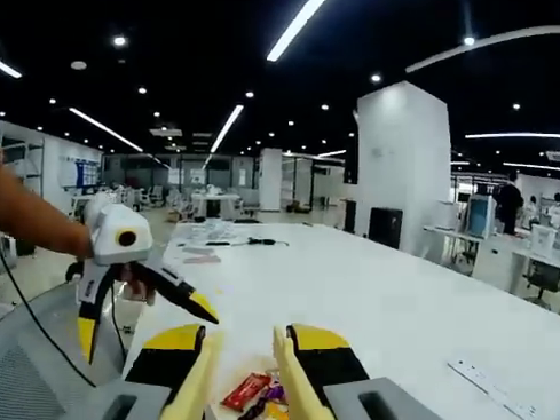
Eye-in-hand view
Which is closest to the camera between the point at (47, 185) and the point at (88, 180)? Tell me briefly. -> the point at (47, 185)
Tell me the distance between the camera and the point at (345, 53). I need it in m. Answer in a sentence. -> It's roughly 2.43 meters from the lens.
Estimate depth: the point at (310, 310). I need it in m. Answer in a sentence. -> I'd say 0.57 meters.
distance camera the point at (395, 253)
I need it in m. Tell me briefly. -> 1.18 meters, roughly.
